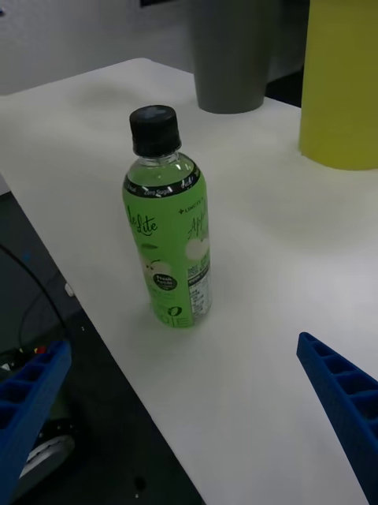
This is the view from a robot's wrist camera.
After the wrist spins the camera half a turn around its viewing axis, where would the gray cup be relative to the bottle near 165,202: right or left? -> left
Suppose a hand passes sideways just in front of the lens, blocking the bottle near 165,202 earlier than the gray cup. From which side, left or right, did it enter? -> left
Which of the gray cup or the bottle near 165,202 would a wiper moving downward from the image's top border reach sooner? -> the gray cup
